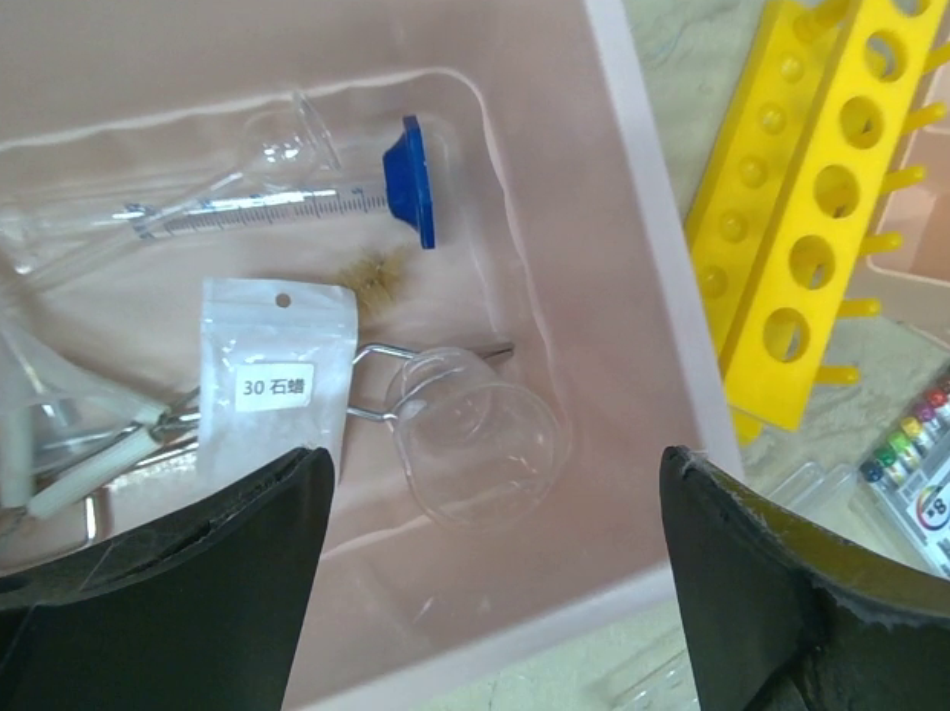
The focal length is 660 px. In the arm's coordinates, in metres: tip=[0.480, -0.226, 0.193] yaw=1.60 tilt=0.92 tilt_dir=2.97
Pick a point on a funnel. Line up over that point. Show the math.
Funnel: pixel (39, 412)
Spot straight below the gripper: (422, 425)
Error right in the picture ~ -0.153 m
Error up in the picture ~ 0.007 m
Picture right, in the arm's axes = (cos(yaw), sin(yaw)) = (cos(1.60), sin(1.60)) = (-0.029, 1.000)
Picture up, in the arm's axes = (-sin(yaw), cos(yaw)) = (-1.000, -0.029)
Move = error right * picture right + error up * picture up = -0.153 * (-0.029, 1.000) + 0.007 * (-1.000, -0.029) = (-0.003, -0.153) m
New position = tip + move = (0.480, -0.226) + (-0.003, -0.153) = (0.477, -0.379) m
Length of the move = sqrt((-0.003)**2 + (-0.153)**2) = 0.153 m
Lined up already (within 0.02 m)? 0.153 >= 0.02, so no
